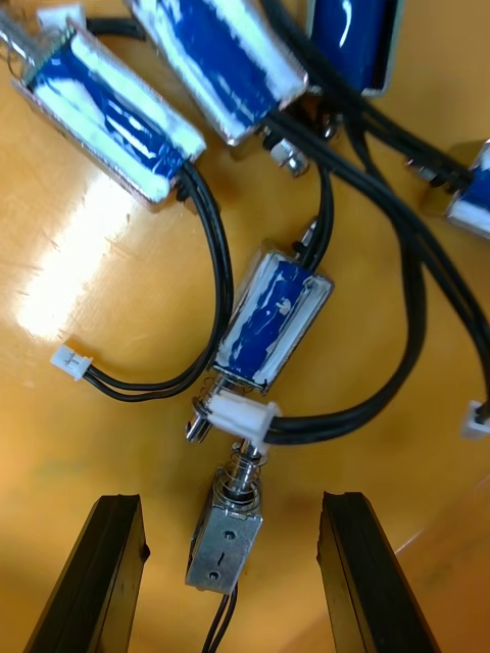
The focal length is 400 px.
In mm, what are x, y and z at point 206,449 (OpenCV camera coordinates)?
(-8, 36, 110)

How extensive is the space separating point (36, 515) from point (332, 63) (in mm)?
138

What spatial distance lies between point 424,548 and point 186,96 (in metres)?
0.134

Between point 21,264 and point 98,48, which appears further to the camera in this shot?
point 21,264

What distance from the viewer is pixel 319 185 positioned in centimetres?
8.5

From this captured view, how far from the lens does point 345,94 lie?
64mm

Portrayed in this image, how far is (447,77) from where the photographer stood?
0.078m

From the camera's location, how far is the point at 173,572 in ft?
0.419

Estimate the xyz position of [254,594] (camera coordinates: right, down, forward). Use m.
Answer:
(0.006, 0.091, 0.130)

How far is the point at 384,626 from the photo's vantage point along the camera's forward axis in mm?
66

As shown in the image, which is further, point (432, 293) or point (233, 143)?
point (432, 293)

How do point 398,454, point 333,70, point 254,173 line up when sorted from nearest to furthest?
point 333,70 → point 254,173 → point 398,454

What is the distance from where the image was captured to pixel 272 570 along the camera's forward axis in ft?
0.413

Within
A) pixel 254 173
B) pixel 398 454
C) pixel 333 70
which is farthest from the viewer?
pixel 398 454

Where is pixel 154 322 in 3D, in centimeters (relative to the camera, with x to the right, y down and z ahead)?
(-1.9, 0.2, 9.7)

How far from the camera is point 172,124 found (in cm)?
6.9

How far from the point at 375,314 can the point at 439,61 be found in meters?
0.053

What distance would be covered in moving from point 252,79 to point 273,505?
0.107 m

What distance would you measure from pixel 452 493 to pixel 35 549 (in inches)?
5.02

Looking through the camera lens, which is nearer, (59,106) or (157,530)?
(59,106)

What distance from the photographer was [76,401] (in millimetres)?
105

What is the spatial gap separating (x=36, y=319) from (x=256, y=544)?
92 mm

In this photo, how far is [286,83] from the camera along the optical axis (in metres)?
0.062
